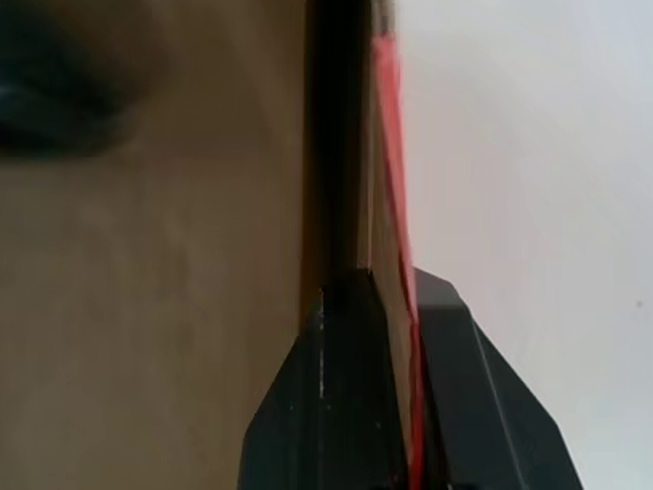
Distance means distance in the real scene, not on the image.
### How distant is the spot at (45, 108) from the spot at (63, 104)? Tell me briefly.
Roughly 0.1 inches.

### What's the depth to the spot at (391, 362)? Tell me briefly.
Close to 2.7 inches.

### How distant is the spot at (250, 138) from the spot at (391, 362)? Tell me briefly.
About 2.2 inches apart.

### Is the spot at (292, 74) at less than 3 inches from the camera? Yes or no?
no

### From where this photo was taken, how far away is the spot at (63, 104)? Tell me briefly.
Around 4.0 inches.

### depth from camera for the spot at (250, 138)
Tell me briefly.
That's 4.3 inches.

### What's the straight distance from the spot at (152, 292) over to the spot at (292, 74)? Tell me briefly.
They're about 1.8 inches apart.

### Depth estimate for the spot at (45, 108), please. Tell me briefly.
Approximately 4.0 inches.

